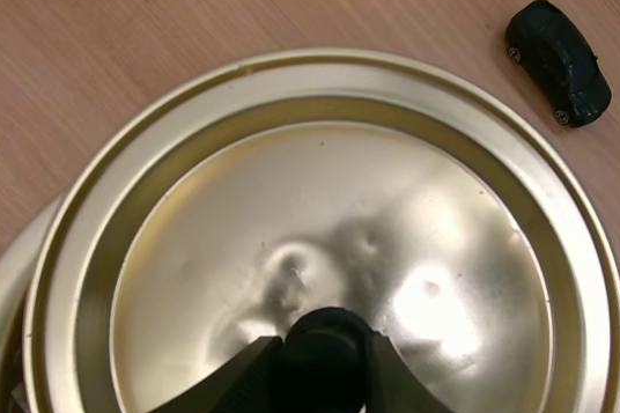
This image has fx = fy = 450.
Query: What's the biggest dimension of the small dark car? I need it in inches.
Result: 2.6 in
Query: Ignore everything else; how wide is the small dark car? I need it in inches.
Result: 1.2 in
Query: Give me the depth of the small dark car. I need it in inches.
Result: 8.8 in
